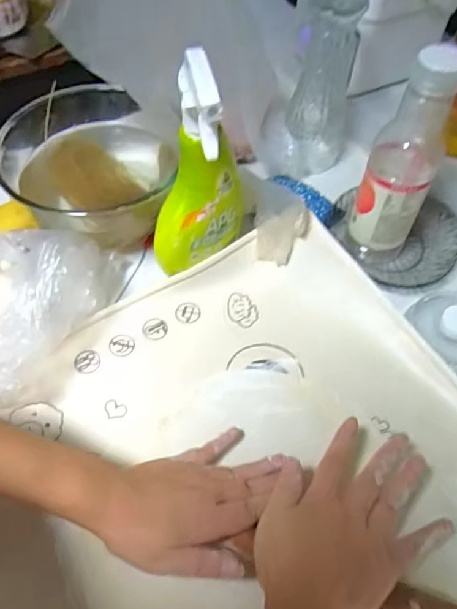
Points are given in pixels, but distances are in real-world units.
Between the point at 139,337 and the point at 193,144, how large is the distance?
0.612 feet

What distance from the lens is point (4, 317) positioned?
0.405 meters

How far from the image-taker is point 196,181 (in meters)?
0.452

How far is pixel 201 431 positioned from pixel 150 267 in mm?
203

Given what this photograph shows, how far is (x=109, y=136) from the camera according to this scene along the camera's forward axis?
587mm

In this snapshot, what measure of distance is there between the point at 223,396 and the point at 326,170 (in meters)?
0.348

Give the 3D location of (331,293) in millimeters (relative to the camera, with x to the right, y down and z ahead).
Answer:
(105, -9, 505)

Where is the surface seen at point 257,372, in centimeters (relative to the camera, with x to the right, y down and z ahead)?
(2.8, 6.7, 46.1)

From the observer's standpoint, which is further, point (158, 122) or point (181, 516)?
point (158, 122)

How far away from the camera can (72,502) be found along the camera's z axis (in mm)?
308

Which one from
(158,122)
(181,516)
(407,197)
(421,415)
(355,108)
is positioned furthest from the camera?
(355,108)

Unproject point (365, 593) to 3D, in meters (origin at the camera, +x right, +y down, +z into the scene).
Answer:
(0.095, 0.199, 0.308)

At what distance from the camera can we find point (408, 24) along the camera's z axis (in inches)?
24.79

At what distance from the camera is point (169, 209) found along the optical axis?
0.476 meters

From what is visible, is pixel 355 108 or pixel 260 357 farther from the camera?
pixel 355 108

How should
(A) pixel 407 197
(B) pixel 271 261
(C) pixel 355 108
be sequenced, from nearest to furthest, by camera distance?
(A) pixel 407 197 < (B) pixel 271 261 < (C) pixel 355 108

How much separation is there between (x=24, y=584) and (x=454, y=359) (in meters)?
0.436

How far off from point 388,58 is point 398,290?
314mm

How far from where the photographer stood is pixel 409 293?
1.725 ft

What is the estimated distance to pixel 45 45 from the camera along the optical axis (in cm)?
88.9

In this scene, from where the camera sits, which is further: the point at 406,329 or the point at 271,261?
the point at 271,261

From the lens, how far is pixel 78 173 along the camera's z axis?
0.549 metres

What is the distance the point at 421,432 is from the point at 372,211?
221 mm
